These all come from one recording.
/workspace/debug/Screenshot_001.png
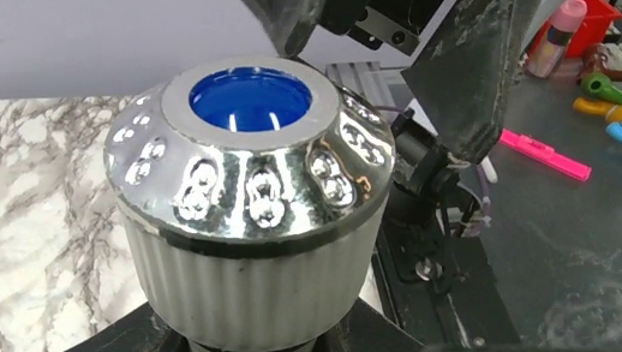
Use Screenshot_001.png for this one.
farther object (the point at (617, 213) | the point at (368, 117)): The point at (617, 213).
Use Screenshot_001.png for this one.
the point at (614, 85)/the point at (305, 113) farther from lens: The point at (614, 85).
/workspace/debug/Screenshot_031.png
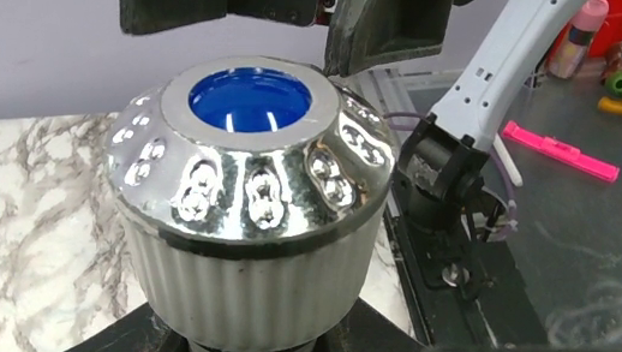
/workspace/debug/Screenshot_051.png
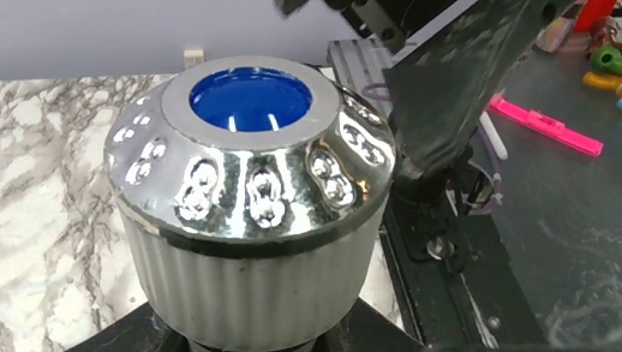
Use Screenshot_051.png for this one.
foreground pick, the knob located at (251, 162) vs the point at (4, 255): The knob located at (251, 162).
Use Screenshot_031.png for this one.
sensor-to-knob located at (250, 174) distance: 56 mm.
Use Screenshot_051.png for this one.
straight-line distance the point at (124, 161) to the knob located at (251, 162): 16 mm.
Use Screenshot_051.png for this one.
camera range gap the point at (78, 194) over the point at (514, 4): 417 mm.
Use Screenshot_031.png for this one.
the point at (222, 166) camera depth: 56 mm.
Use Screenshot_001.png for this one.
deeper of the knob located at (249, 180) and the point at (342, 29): The point at (342, 29).
